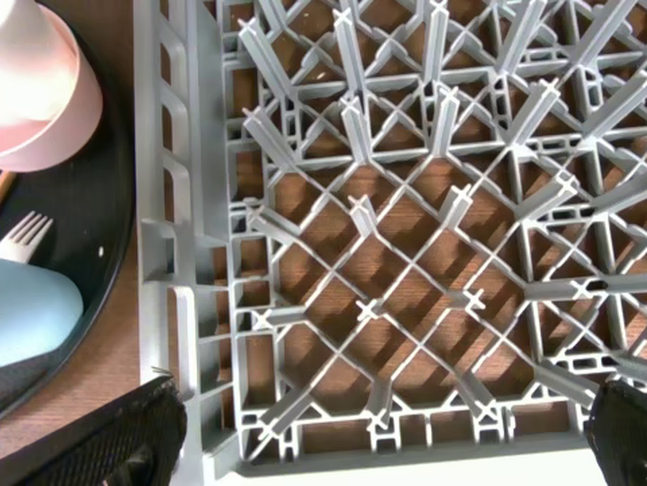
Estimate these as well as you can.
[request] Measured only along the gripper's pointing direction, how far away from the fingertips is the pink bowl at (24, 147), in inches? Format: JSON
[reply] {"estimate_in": 7.8}
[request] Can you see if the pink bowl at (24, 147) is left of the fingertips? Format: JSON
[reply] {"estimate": true}
